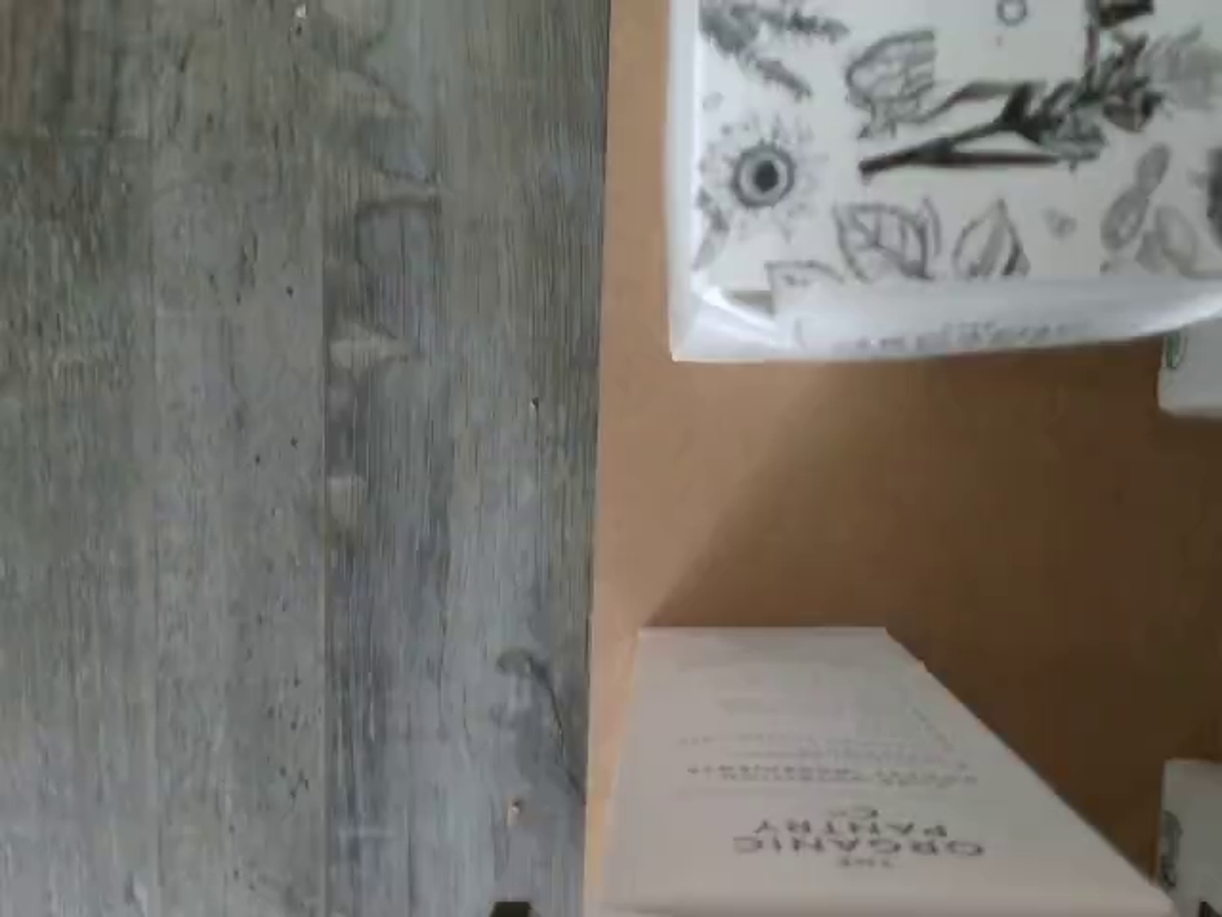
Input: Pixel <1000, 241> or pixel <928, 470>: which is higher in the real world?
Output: pixel <1000, 241>
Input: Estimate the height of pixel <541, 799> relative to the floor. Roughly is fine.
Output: 0.00 m
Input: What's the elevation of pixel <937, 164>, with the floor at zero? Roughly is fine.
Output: 0.26 m
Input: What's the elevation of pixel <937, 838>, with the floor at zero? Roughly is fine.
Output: 0.24 m
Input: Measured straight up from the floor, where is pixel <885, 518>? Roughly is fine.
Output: 0.08 m
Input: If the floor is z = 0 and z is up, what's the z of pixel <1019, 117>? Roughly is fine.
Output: 0.26 m
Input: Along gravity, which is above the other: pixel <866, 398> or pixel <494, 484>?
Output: pixel <866, 398>
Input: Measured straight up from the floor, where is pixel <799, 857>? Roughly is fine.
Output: 0.24 m
